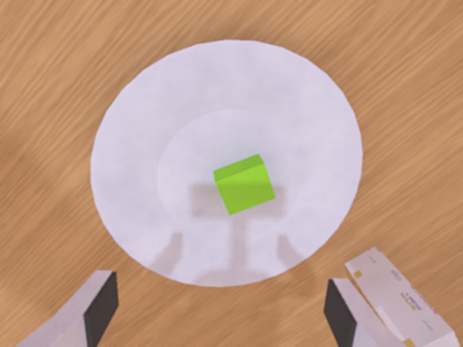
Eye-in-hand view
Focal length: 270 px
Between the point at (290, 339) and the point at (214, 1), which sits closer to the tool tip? point at (214, 1)
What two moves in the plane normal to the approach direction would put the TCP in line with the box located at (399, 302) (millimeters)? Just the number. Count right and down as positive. (+153, +104)
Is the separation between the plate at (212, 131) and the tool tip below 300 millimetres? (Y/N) Y
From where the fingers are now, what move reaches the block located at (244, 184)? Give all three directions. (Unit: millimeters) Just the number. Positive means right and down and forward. (+14, -6, +116)
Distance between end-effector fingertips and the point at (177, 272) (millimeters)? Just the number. 167
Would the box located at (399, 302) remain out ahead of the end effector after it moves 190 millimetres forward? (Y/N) N
